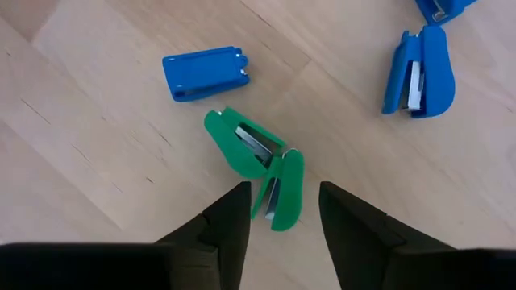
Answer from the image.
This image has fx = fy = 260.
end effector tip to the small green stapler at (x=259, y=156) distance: 1 in
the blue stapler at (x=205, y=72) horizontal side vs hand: left
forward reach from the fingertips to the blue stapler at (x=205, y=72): 1 in
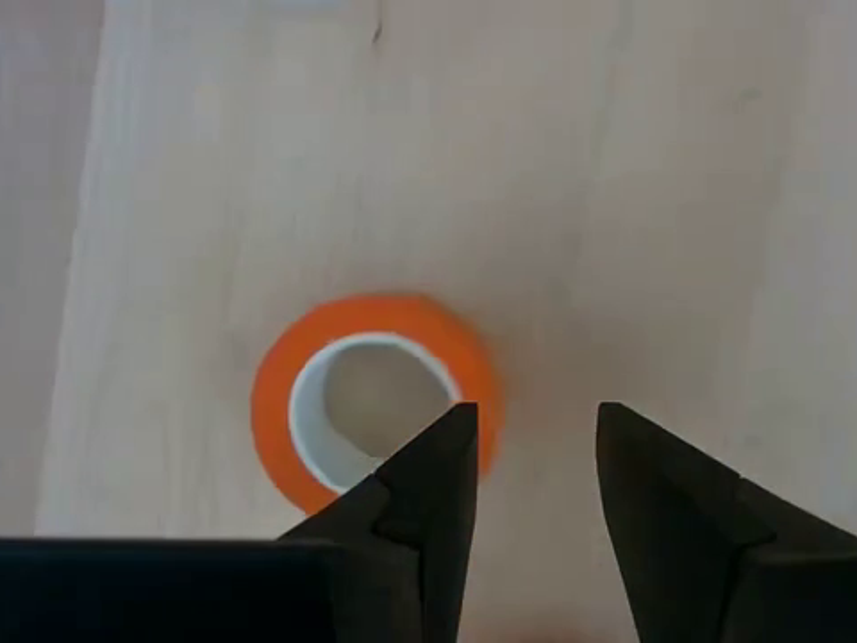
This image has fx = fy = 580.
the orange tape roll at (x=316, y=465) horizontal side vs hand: left
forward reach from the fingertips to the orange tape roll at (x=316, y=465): 1 in
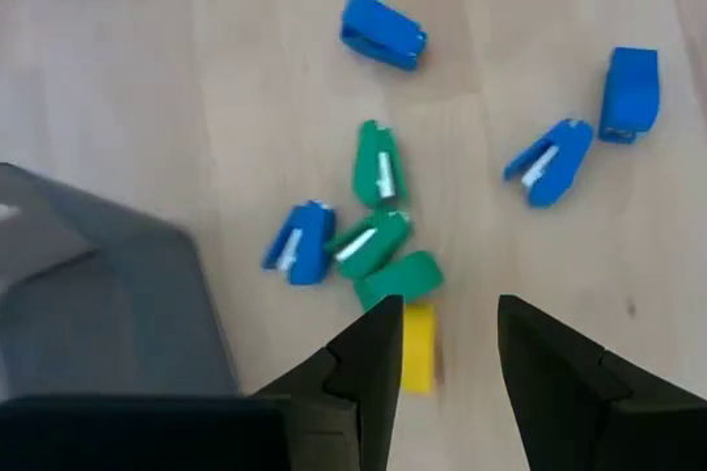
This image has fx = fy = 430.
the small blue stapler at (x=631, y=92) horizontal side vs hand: right
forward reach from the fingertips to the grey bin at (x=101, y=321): 4 in
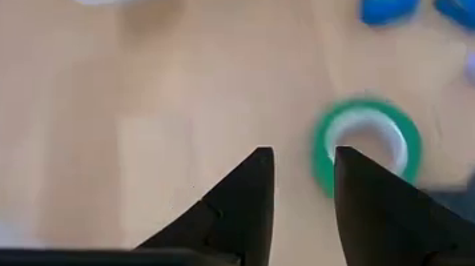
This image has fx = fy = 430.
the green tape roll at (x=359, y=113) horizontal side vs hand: right
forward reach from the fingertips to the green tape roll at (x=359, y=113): 5 in
